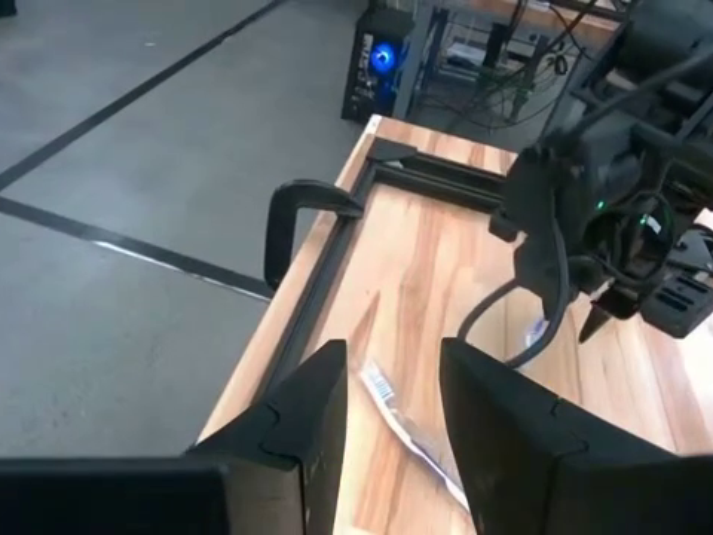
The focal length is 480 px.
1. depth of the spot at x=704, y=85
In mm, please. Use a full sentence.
The distance from the camera to the spot at x=704, y=85 is 277 millimetres.
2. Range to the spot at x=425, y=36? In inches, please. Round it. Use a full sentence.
In camera coordinates, the spot at x=425, y=36 has a depth of 67 inches.
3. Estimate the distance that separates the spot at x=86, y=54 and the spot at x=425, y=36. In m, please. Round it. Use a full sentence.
In the real scene, the spot at x=86, y=54 and the spot at x=425, y=36 are separated by 2.08 metres, point to point.
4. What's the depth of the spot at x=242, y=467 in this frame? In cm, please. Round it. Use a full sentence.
The range from the camera to the spot at x=242, y=467 is 4 centimetres.
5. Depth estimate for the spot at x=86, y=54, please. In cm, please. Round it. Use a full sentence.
The spot at x=86, y=54 has a depth from the camera of 270 centimetres.
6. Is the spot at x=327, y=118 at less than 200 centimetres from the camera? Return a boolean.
false
